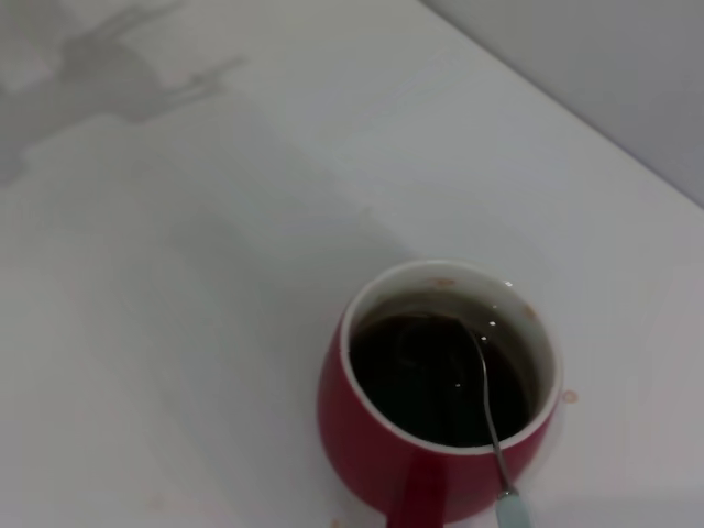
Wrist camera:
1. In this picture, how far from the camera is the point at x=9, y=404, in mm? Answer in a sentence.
The depth of the point at x=9, y=404 is 297 mm.
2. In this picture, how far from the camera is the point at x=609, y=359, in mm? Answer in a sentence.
The depth of the point at x=609, y=359 is 335 mm.
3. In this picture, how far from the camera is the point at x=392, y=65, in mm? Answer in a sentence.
The depth of the point at x=392, y=65 is 442 mm.
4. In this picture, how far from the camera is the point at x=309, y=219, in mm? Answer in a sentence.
The depth of the point at x=309, y=219 is 367 mm.
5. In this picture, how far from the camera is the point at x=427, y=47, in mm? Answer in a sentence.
The depth of the point at x=427, y=47 is 454 mm.
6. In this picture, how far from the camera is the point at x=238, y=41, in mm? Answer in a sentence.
The depth of the point at x=238, y=41 is 442 mm.
